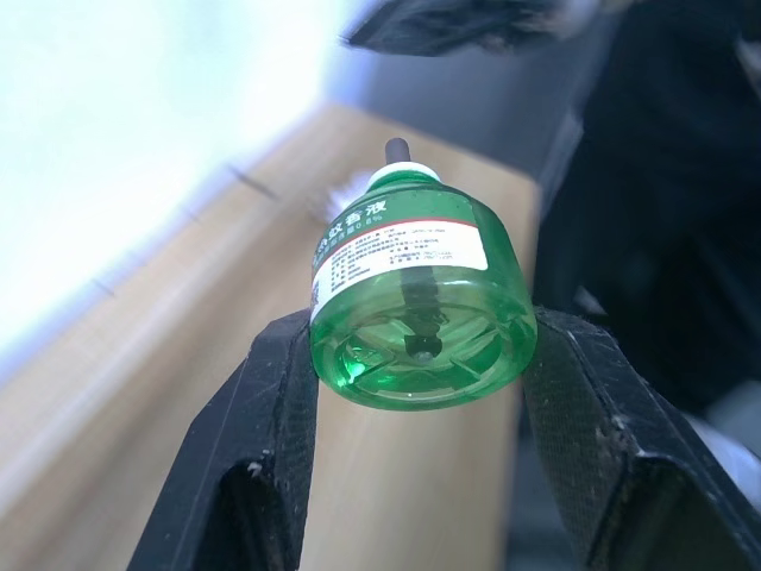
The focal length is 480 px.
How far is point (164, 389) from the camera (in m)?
0.30
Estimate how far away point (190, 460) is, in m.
0.06
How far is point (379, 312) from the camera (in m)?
0.08
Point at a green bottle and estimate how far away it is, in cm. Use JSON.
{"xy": [423, 324], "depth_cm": 8.0}
